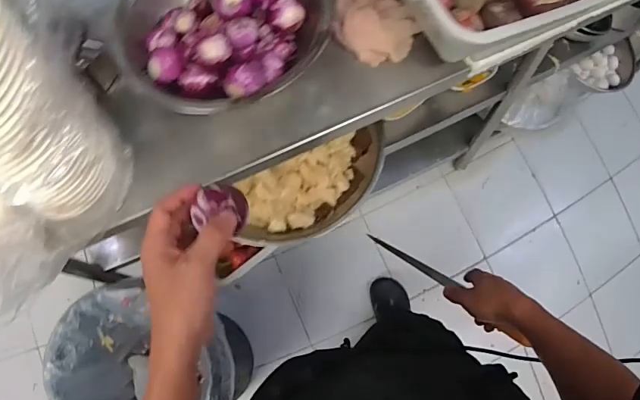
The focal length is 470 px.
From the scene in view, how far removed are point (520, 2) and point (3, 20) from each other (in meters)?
0.555

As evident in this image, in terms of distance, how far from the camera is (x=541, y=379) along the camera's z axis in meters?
0.451

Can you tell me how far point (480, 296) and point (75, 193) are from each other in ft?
1.669

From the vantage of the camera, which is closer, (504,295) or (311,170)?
(504,295)

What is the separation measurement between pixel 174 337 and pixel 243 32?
0.400 m

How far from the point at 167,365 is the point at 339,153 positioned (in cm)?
60.8

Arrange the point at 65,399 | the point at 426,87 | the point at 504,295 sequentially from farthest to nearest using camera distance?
the point at 65,399 > the point at 426,87 > the point at 504,295

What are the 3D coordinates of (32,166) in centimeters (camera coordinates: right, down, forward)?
(-26.6, -2.8, 37.4)

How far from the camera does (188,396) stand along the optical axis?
0.348m

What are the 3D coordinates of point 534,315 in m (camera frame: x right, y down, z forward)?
(0.262, 0.139, 0.506)

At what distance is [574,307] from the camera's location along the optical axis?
1.370 m

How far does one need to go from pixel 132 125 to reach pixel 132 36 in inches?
4.95

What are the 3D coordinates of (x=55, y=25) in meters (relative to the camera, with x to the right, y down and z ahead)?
(-0.223, -0.151, 0.332)

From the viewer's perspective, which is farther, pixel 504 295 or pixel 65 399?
pixel 65 399

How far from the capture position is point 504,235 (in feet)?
4.706

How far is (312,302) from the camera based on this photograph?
1.373 metres

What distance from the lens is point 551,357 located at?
0.461 meters

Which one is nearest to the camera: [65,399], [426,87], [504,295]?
[504,295]

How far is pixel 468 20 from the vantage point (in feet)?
1.621

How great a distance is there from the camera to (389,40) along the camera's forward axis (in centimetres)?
60.9

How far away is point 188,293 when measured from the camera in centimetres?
34.9

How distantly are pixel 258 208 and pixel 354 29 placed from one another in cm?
37.5
